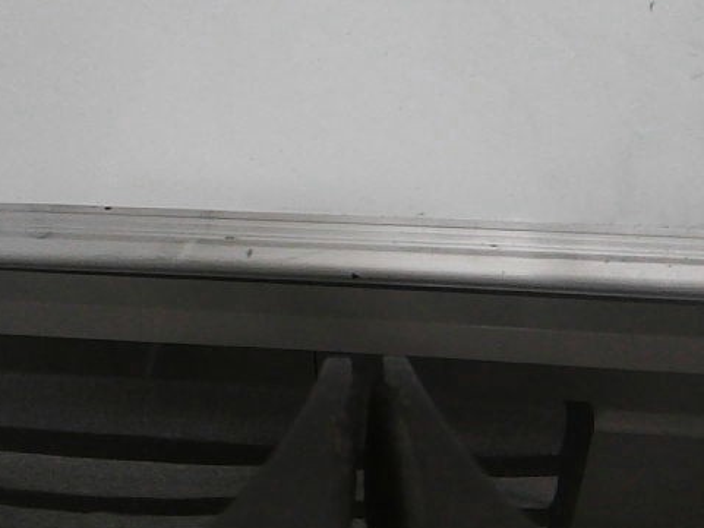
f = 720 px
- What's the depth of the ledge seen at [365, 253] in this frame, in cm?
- About 22.6 cm.
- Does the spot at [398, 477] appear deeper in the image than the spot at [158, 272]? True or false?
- false
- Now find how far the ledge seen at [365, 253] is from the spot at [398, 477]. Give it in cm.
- Around 14.7 cm.
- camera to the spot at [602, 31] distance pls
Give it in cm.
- About 21.4 cm from the camera.
